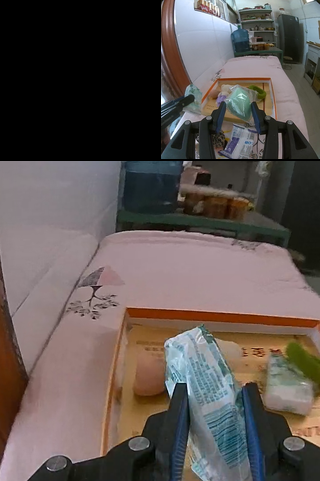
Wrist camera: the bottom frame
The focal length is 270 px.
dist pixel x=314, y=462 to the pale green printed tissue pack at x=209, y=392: 2.2 inches
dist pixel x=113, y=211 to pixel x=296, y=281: 28.8 inches
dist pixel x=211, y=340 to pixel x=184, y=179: 62.9 inches
